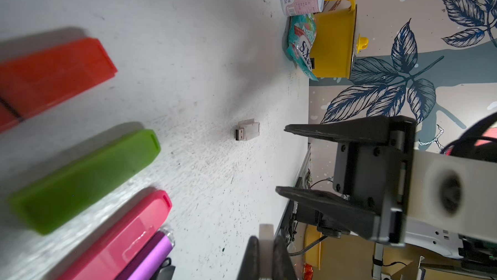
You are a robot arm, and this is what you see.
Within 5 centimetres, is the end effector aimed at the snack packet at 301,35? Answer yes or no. No.
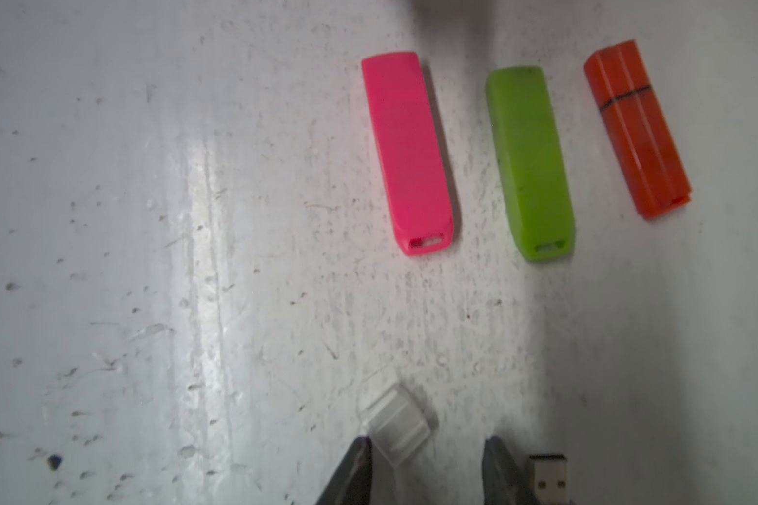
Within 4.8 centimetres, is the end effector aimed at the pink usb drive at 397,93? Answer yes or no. No.
